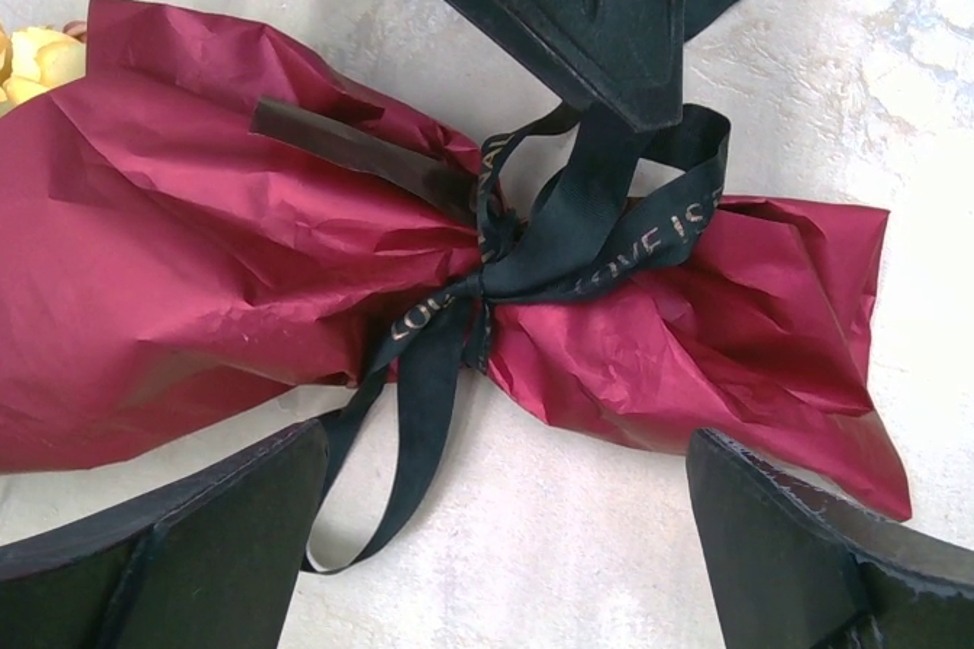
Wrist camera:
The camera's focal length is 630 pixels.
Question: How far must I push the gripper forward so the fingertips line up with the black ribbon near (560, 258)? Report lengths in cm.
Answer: 8.0 cm.

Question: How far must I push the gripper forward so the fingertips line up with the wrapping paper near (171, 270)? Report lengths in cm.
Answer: 6.6 cm.

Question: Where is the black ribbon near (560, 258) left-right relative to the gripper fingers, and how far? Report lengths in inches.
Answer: Right by 0.6 in.

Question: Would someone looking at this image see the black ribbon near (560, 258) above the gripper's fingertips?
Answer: Yes.

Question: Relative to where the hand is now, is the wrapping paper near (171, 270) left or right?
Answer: Left.

